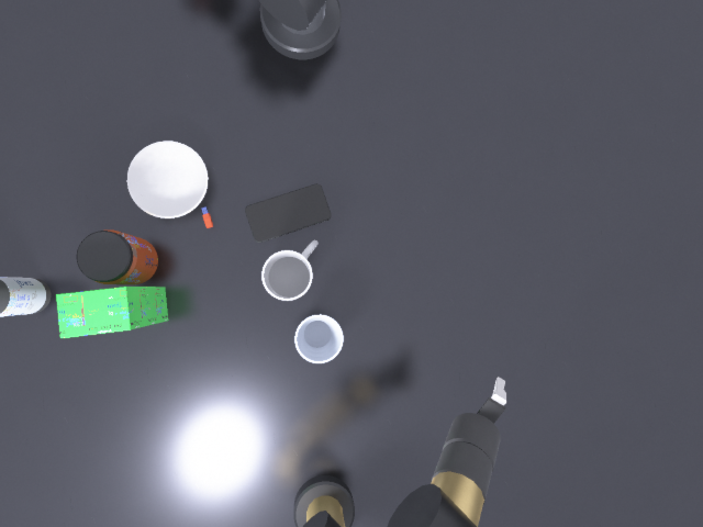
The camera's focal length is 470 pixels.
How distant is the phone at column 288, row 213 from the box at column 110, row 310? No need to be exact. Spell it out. thirty-three centimetres
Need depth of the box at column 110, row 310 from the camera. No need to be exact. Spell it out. sixty-four centimetres
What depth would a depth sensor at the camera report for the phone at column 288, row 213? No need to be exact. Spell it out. eighty-four centimetres
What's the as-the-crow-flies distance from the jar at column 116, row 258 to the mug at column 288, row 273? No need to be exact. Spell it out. twenty-eight centimetres
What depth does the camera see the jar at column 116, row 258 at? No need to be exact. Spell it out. sixty-nine centimetres
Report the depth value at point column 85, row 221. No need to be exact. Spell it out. eighty-one centimetres
